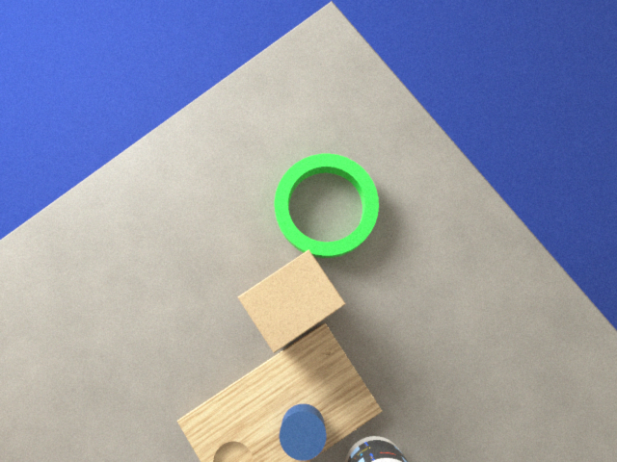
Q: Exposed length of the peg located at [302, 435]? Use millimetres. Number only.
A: 39
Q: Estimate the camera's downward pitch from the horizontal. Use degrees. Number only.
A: 81
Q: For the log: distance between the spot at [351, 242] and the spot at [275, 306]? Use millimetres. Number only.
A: 110
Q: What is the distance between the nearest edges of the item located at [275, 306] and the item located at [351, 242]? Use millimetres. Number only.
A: 4
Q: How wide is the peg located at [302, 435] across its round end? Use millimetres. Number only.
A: 41
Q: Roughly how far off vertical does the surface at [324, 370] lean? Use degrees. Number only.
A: 90
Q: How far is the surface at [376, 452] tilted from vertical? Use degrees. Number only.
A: 0
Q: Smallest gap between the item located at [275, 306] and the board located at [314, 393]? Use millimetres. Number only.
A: 5
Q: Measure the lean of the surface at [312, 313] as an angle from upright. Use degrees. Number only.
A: 90
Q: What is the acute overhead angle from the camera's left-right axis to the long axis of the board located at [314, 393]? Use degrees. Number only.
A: 33
